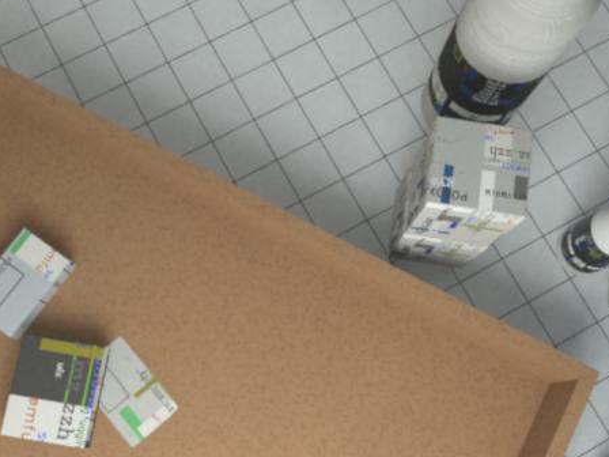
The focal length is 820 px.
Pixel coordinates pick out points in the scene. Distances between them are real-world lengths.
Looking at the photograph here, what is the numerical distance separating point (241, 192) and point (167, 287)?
0.124 metres

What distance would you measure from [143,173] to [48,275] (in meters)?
0.133

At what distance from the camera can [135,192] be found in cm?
78.0

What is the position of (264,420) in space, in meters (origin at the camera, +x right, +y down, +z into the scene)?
(-0.036, 0.174, 0.736)

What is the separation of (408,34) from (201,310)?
1.143ft

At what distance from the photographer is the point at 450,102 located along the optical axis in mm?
736

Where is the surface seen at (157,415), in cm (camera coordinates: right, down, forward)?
(-13.3, 16.9, 73.2)

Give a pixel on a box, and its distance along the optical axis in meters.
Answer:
[56, 391], 0.705 meters

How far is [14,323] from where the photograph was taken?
72.1 cm

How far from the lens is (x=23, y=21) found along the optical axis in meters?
0.819

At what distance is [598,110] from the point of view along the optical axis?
826mm

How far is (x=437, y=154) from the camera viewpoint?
0.597 metres

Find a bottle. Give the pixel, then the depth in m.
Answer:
(517,21), 0.579 m

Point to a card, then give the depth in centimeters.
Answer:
(133, 395), 73.5 centimeters

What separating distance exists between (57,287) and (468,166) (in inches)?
15.51

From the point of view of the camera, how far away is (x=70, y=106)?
72.1 cm

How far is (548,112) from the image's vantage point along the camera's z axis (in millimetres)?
823
